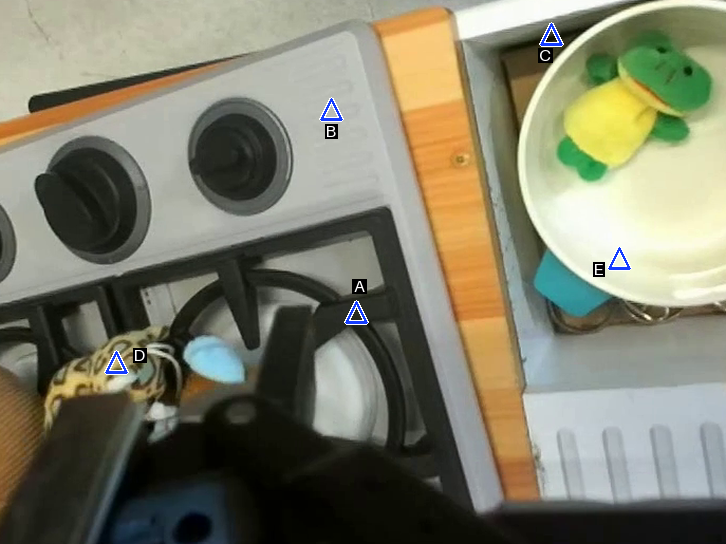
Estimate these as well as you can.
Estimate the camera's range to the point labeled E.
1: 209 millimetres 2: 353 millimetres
2
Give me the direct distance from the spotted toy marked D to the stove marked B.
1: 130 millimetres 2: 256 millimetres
1
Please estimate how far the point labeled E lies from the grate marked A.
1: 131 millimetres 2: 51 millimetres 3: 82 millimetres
1
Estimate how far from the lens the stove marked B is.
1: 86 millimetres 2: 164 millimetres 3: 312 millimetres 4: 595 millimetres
3
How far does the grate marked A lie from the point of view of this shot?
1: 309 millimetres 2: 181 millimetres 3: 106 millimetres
1
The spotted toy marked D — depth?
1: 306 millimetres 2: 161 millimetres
1
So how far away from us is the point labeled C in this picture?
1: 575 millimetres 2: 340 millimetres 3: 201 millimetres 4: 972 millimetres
2
